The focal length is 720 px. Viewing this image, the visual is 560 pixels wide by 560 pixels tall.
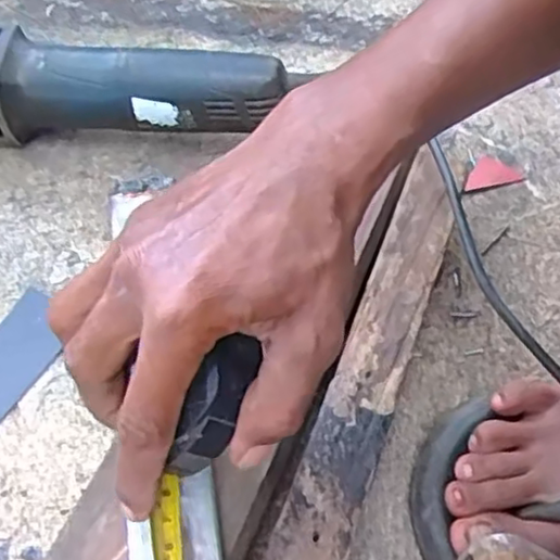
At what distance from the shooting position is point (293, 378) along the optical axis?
26.0 centimetres

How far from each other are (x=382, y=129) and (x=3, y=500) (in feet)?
0.913

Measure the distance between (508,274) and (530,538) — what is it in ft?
0.600

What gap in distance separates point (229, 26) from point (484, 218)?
26.4cm

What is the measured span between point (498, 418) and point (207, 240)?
22.5cm

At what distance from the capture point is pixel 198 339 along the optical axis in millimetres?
244

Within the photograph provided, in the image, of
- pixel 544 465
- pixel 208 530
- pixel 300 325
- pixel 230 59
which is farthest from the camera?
pixel 230 59

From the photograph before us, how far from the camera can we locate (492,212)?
50.9 cm

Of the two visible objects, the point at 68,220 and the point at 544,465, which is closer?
the point at 544,465

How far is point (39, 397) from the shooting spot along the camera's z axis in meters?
0.413

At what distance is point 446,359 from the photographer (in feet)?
1.468

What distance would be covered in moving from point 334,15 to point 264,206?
0.408 metres

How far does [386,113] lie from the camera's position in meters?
0.262

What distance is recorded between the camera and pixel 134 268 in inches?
9.89

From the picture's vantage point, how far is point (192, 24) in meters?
0.582

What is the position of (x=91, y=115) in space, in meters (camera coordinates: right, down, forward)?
(-0.131, -0.114, 0.488)

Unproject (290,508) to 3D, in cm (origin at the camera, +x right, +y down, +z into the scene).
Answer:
(0.5, 10.4, 33.9)

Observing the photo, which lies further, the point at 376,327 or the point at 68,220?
the point at 68,220

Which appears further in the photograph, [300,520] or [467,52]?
[300,520]

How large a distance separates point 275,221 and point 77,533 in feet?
0.566

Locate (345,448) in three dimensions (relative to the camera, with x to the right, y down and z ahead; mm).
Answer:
(32, 81, 357)

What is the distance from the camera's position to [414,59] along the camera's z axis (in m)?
0.273

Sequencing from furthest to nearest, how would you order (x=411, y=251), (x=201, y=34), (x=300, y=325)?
(x=201, y=34) > (x=411, y=251) > (x=300, y=325)
